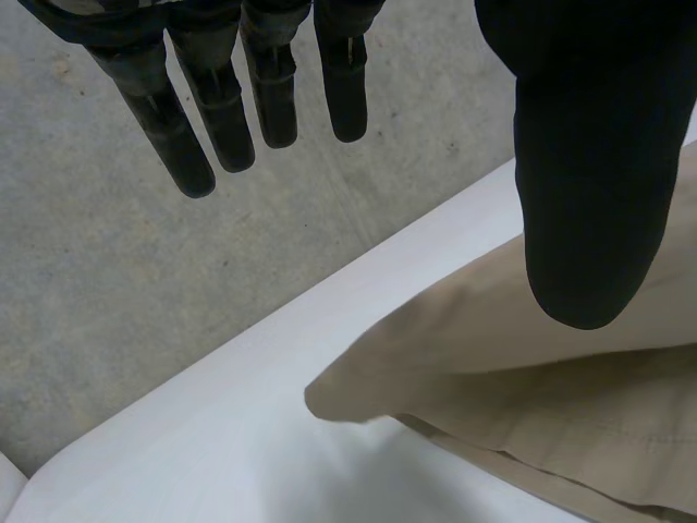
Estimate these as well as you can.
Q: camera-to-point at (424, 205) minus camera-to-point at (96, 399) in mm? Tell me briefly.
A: The point at (424, 205) sits 146 millimeters further back.
